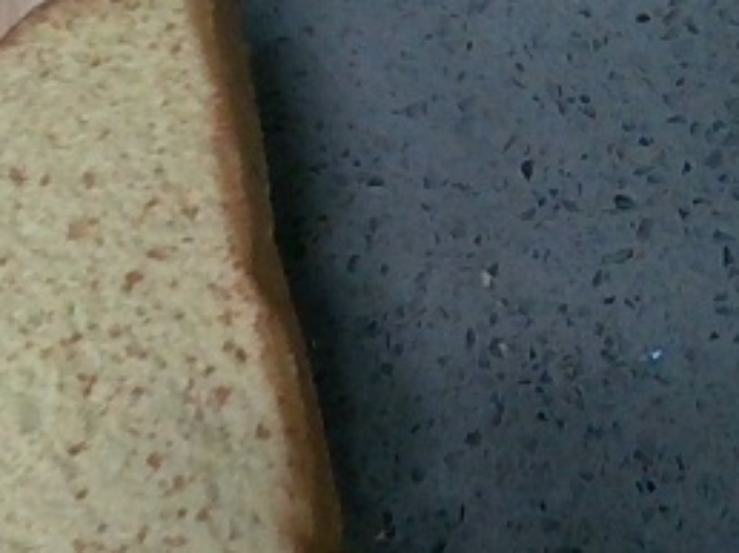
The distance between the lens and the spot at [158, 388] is 0.176 m.
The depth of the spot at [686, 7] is 0.196 m.
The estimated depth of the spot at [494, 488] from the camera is 0.189 m.
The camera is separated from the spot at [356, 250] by 0.203 m.
